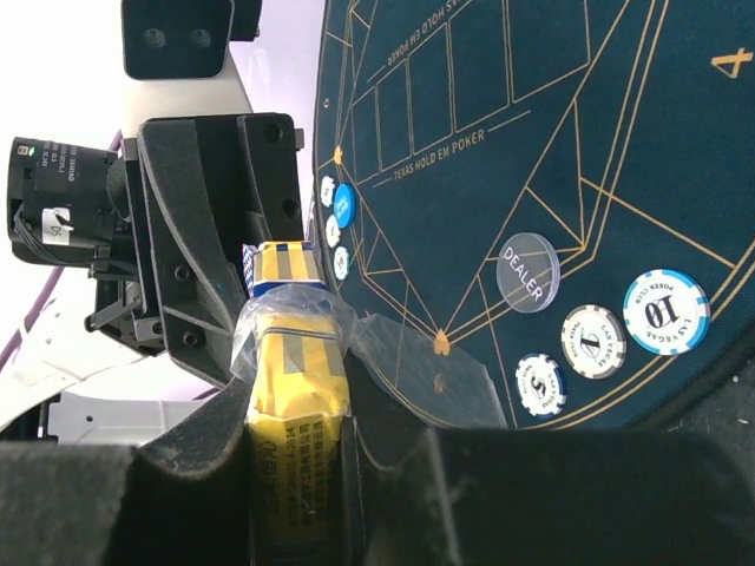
Which sits closer to the camera, the dark poker mat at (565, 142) or the blue-and-white chip, in this frame? -> blue-and-white chip
How far is the yellow box from me, looking through this camera in meters? Leave out the unit. -> 0.088
Estimate the real-world distance between the yellow box at (294, 460) and the dark poker mat. Use meters. Leave out the unit. -> 0.276
For a two-finger grasp, how wide is the blue-and-white chip in meters? Leave out the unit. -> 0.038
